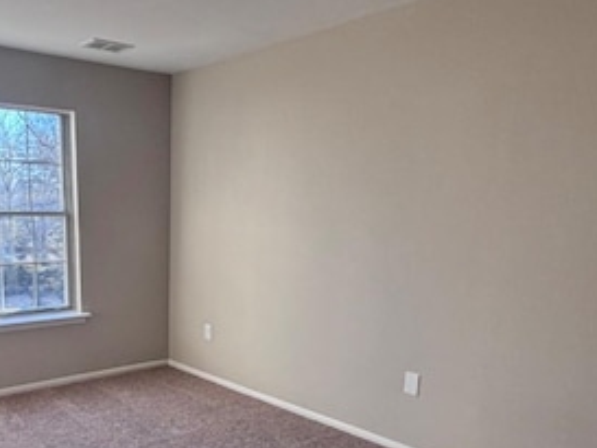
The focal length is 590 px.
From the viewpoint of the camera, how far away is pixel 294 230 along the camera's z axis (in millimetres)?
3873

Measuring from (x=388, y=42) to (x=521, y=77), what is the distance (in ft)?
2.37

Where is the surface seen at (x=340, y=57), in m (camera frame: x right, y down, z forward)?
(0.16, -0.87, 3.64)

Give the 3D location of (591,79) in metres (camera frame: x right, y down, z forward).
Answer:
(1.08, -0.51, 2.81)

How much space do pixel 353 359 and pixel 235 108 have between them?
186 centimetres

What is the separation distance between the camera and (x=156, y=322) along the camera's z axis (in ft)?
15.2

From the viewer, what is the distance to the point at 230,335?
4.27 m

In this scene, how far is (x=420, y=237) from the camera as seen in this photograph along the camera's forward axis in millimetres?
3289

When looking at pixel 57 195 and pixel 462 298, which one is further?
pixel 57 195

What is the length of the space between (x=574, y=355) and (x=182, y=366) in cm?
281

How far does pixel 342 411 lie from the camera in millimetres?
3585

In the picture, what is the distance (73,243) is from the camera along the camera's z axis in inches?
162

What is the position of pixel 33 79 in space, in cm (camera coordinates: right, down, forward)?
(-175, -94, 382)

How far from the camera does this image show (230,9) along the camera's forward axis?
323cm

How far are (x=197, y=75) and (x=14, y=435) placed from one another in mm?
2822

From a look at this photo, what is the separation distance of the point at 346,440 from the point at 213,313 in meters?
1.47

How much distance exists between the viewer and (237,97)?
13.8 feet

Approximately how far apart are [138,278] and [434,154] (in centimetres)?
234

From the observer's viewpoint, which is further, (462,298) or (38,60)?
(38,60)

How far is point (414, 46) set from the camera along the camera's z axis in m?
3.33
